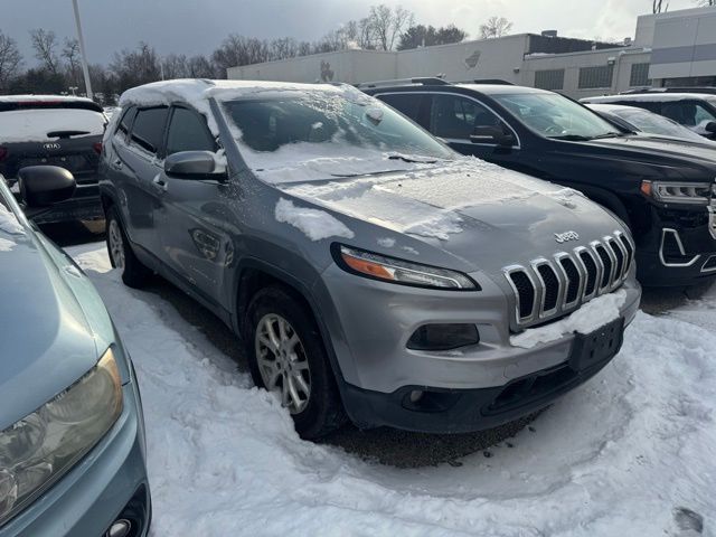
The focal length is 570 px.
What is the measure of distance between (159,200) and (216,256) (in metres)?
0.94

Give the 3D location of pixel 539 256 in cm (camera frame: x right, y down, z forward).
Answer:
(77, -5, 243)

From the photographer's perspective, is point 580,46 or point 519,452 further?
point 580,46

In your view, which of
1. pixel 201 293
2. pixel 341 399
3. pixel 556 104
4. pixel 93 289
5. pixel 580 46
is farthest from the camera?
pixel 580 46

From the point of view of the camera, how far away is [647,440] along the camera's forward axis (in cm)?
270

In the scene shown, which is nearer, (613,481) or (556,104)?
(613,481)

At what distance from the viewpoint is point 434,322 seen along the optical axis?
222cm

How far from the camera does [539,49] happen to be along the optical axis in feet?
132

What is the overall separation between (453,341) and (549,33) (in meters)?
46.3

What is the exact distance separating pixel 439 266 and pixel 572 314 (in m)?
0.69

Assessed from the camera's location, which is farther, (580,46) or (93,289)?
(580,46)

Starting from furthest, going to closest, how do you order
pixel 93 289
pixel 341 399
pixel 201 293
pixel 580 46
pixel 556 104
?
1. pixel 580 46
2. pixel 556 104
3. pixel 201 293
4. pixel 341 399
5. pixel 93 289

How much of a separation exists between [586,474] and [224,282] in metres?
2.04

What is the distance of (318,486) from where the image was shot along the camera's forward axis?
229 cm

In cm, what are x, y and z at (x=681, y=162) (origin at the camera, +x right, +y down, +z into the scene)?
(253, -83, 447)

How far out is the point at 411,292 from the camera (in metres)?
2.23

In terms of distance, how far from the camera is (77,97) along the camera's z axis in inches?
260

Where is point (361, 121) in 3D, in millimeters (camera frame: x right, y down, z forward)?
(27, -1003, 3896)

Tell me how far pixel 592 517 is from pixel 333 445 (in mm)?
1191

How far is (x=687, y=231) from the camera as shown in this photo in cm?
435

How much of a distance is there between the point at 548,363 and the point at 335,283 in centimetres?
95

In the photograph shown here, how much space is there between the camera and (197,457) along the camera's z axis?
8.04 feet

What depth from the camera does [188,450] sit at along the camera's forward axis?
247 cm
